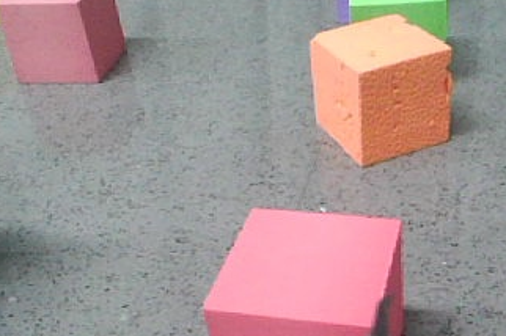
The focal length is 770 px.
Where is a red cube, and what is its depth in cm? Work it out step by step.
Position in the image: (60, 24)
Edge pixels: (4, 30), (120, 26)
Size in the image = √((120 - 4)² + (30 - 26)²) = 116 px
Actual size ≈ 8.0 cm
Depth = focal length · actual size / size in the image = 770 · 8.0 / 116 = 53.1 cm
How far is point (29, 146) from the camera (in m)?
0.487
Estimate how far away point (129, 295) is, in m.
0.367
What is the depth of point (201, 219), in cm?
41.4
